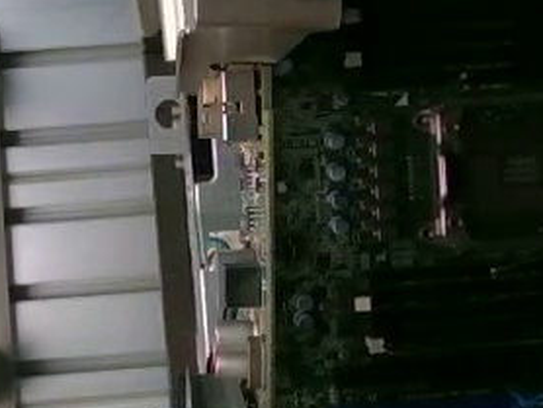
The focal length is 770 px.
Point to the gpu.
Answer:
(229, 204)

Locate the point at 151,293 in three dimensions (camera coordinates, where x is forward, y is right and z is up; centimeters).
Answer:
(39.1, -6.2, -4.6)

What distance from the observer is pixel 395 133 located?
0.385 meters

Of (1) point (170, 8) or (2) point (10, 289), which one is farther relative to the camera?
(2) point (10, 289)

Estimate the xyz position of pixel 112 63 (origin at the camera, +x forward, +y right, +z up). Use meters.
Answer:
(0.386, -0.081, 0.072)

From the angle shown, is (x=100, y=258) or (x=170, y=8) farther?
(x=100, y=258)

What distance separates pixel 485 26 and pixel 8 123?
241mm

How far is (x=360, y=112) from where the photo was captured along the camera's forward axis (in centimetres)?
38.3

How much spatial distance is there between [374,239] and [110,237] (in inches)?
5.21

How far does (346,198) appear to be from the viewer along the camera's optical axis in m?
0.377

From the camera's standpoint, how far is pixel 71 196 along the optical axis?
386 millimetres

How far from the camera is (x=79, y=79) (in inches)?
15.12

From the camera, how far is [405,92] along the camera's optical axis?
38.5 centimetres

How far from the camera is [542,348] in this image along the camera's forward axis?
398 mm

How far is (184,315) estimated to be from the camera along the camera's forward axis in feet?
1.239

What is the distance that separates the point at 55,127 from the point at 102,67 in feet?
0.128

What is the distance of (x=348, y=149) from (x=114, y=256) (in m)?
0.130
